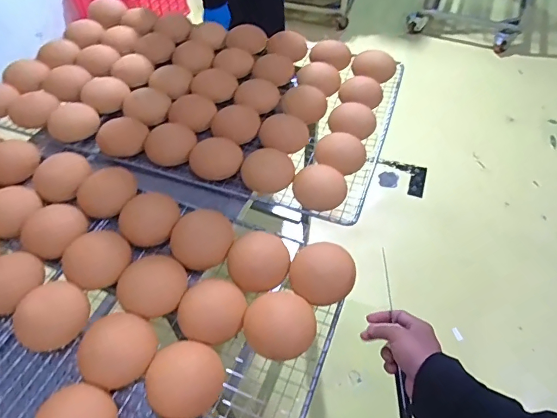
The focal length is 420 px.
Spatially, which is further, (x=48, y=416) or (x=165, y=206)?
(x=165, y=206)

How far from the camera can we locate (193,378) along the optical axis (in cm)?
56.9

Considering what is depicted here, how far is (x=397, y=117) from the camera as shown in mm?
2276

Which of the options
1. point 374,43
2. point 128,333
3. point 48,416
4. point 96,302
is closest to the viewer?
point 48,416

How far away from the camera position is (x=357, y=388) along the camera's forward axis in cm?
134.1

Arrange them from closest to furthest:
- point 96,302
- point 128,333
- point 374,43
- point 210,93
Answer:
1. point 128,333
2. point 96,302
3. point 210,93
4. point 374,43

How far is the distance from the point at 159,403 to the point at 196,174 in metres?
0.408

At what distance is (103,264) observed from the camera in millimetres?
664

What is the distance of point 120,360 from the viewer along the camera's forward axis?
582mm

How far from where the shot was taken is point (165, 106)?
0.894 m

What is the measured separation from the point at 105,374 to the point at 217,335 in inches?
6.19

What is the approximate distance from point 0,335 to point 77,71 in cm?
59.5

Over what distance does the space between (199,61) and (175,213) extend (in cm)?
47.3

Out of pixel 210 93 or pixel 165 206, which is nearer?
pixel 165 206

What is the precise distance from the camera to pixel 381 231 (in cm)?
189.7

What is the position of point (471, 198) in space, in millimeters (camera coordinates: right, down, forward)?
(877, -48, 1910)

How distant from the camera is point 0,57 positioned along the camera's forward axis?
2202 mm

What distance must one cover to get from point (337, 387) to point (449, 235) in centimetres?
85.0

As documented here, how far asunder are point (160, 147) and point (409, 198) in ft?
4.474

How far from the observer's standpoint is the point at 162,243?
2.371ft

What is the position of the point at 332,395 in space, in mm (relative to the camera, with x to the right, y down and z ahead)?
(172, 598, 1344)

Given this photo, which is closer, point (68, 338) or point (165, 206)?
point (68, 338)

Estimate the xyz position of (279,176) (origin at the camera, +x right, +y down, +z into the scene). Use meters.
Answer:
(0.003, -0.063, 0.803)
